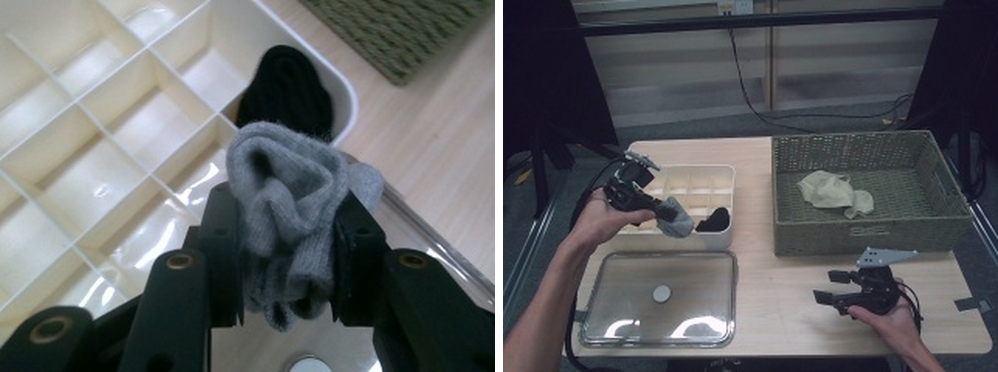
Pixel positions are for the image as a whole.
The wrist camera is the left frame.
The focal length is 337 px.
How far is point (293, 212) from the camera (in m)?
0.085
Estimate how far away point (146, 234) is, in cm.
23.4
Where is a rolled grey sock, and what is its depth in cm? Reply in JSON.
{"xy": [289, 209], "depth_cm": 8.5}
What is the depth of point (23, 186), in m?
0.196
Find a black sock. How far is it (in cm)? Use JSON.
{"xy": [288, 88], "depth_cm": 18.7}
